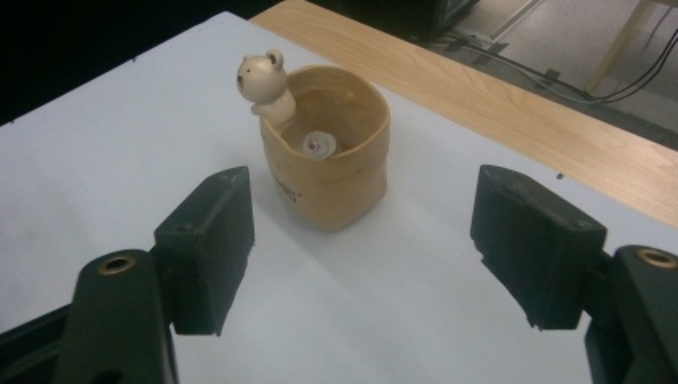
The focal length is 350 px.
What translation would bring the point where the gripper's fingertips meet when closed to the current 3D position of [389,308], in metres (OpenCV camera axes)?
(0.021, 0.062, 0.092)

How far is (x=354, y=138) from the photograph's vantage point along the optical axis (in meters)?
0.230

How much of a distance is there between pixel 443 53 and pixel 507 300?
159.7 cm

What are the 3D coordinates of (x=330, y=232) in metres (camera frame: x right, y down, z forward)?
(-0.006, 0.028, 0.236)

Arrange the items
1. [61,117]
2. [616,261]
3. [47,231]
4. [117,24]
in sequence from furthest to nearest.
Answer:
[117,24]
[61,117]
[47,231]
[616,261]

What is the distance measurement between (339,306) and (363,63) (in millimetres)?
274

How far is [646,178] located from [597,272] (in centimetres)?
28.2

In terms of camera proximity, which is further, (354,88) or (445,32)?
(445,32)

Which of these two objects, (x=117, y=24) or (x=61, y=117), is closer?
(x=61, y=117)

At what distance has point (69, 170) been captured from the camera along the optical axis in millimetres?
285

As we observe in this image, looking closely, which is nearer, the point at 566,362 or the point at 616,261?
the point at 616,261

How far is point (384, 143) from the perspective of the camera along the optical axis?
7.47 inches

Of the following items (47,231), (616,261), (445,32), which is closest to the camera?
(616,261)

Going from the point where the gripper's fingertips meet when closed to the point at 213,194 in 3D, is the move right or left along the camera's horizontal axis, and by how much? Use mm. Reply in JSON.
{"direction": "left", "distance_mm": 39}

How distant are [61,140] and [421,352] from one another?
1.122 feet

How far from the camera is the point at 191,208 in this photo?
0.254ft

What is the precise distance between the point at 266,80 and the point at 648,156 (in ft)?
1.040

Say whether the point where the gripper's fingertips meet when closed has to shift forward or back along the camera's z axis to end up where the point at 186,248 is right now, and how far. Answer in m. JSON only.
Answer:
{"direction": "back", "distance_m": 0.044}

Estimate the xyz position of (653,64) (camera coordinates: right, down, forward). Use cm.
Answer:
(130.4, -52.5, 143.3)

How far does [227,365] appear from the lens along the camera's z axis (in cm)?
19.1

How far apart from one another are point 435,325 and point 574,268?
0.459 feet

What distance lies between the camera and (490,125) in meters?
0.317

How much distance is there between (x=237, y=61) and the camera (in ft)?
1.189

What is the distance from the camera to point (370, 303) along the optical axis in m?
0.207

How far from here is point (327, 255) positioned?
22.7 centimetres

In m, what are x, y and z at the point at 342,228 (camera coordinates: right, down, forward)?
(0.003, 0.025, 0.238)

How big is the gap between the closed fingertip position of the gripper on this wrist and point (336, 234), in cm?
12.5
